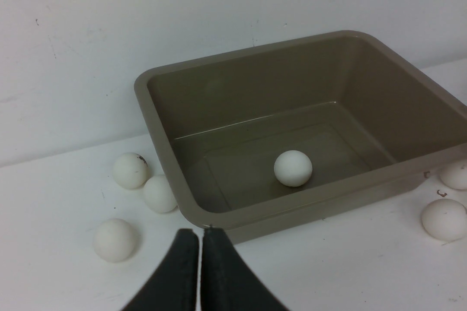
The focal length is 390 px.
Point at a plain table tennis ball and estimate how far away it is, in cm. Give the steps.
Location: (443, 215)
Opposite edges: (444, 198), (444, 240)
Size in pixels = 240 − 198 = 42 px
Actual size ≈ 4.3 cm
Depth = focal length × actual size / size in pixels = 390 × 4.3 / 42 = 39.9 cm
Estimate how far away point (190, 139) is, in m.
0.489
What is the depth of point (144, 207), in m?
0.422
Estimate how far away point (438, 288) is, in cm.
36.7
